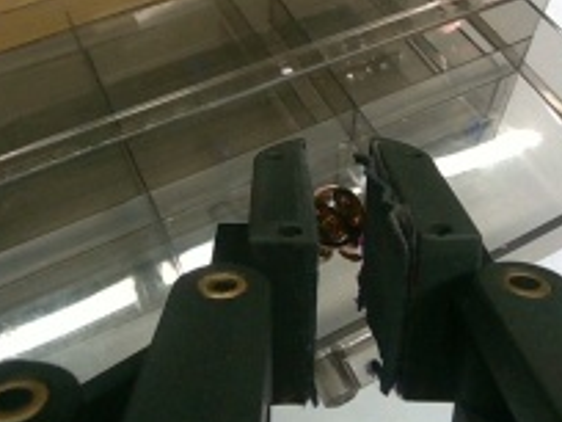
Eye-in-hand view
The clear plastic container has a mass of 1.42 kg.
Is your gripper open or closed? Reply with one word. Open
What is the distance between the point at <337, 216> and the point at <152, 117>, measured point to point? Report lengths in cm. Leave out the unit. 8.5
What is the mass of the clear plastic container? 1.42 kg
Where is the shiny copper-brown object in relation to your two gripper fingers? Between the two fingers
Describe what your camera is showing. Two dark gripper fingers with a shiny copper-brown object visible between them, in front of a clear plastic container with dividers.
Based on this photo, what's the distance between pixel <533, 293> and pixel <376, 293>? Report lengths in cm. Leave out the unit. 2.8
Is it the point at <152, 117> or pixel <533, 293> that's farther from the camera? point at <152, 117>
